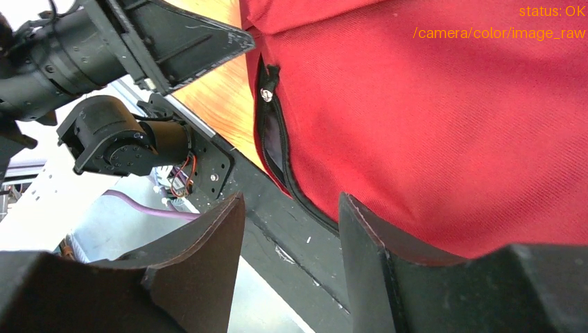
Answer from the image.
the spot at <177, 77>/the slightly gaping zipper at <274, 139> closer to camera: the spot at <177, 77>
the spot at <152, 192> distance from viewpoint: 19.6 inches
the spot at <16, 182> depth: 19.5 inches
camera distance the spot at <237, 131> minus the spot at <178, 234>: 11.6 inches
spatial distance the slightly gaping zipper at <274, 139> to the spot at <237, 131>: 4.6 inches
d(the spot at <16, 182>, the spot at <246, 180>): 16.5 inches
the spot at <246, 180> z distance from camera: 15.2 inches
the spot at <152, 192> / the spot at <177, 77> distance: 12.6 inches
